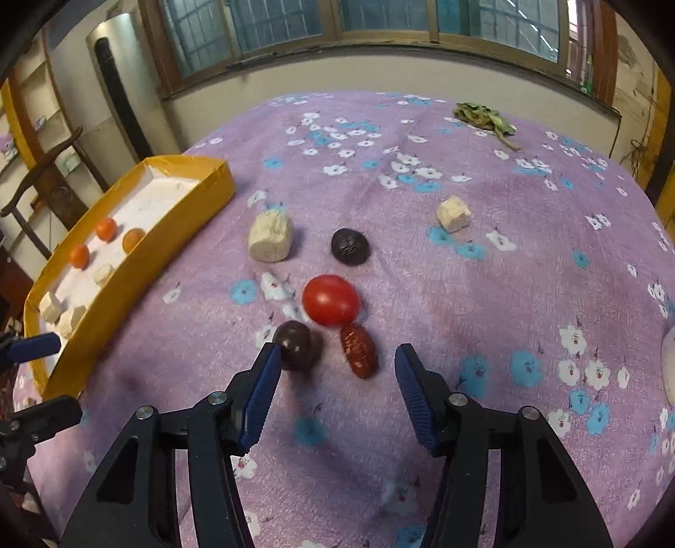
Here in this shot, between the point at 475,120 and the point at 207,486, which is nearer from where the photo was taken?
the point at 207,486

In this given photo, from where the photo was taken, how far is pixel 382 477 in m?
0.097

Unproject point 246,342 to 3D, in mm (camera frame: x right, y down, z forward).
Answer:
(-55, 38, 151)

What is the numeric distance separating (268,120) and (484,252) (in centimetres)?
41.3

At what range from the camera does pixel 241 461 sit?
10.8 centimetres

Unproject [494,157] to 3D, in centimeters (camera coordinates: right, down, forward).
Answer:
(19.6, -15.2, 25.0)

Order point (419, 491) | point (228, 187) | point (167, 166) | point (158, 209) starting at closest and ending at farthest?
point (419, 491) < point (228, 187) < point (158, 209) < point (167, 166)

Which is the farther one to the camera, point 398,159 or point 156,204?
point 156,204

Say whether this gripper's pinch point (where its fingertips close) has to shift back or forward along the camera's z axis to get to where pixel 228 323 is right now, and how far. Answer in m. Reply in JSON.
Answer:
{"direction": "forward", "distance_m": 0.032}

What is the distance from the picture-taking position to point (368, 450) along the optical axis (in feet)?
0.350

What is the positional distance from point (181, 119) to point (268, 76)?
881 mm

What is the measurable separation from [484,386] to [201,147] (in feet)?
1.703

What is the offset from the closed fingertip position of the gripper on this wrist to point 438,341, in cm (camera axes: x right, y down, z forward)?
(5.7, -0.2, 0.5)

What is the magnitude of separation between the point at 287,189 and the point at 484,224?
18.7 centimetres

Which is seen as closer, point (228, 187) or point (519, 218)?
point (519, 218)

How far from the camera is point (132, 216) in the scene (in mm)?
275

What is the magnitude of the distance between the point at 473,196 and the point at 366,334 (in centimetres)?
17.2

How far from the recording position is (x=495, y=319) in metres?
0.136

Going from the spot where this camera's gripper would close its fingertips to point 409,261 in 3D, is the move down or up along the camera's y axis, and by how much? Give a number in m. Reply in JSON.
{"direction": "up", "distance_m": 0.050}

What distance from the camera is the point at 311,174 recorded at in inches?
10.21

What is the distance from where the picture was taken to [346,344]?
127 mm

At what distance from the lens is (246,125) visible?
40.4 centimetres

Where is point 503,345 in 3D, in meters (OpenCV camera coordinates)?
(0.099, 0.038, 0.126)

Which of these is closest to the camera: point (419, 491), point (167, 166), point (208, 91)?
point (419, 491)

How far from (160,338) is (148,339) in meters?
0.015

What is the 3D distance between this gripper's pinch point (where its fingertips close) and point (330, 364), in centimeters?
1.2

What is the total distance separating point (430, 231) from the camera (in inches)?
7.30
